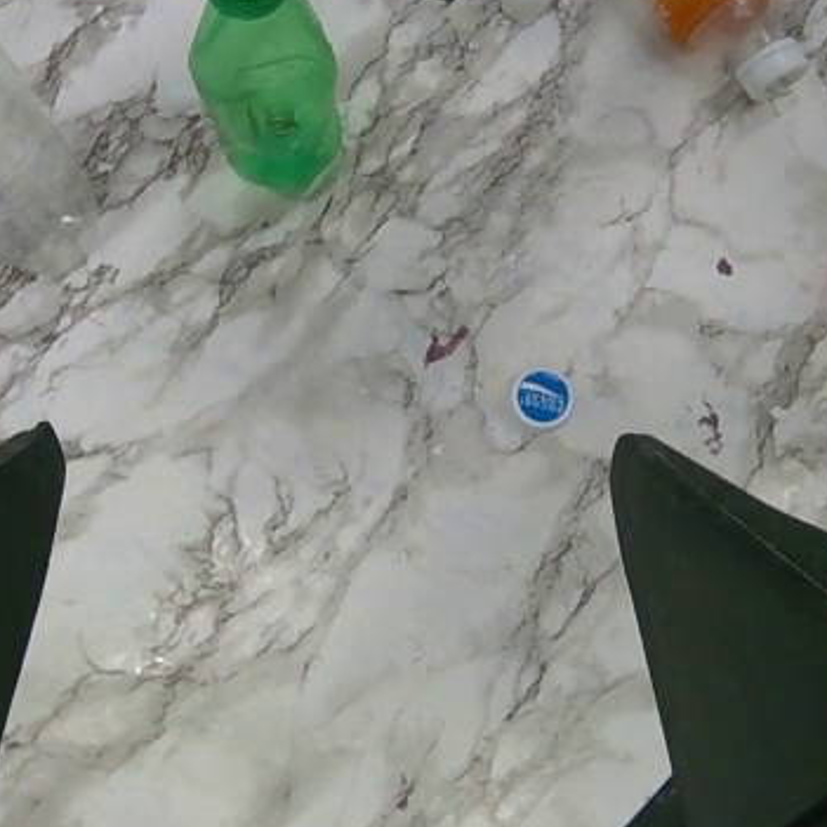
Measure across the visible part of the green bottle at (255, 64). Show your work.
Real span ≈ 5.8 cm
Endpoints: (196, 89), (326, 35)
Span in the image = √((326 - 196)² + (89 - 35)²) = 141 px
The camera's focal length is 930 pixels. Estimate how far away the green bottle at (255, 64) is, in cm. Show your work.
Distance = focal length × real span / span in the image = 930 × 5.8 / 141 = 38.3 cm
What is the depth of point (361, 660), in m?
0.419
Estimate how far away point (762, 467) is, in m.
0.439
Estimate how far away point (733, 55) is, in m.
0.493
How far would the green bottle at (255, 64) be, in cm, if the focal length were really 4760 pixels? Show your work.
Distance = focal length × real span / span in the image = 4760 × 5.8 / 141 = 195.8 cm
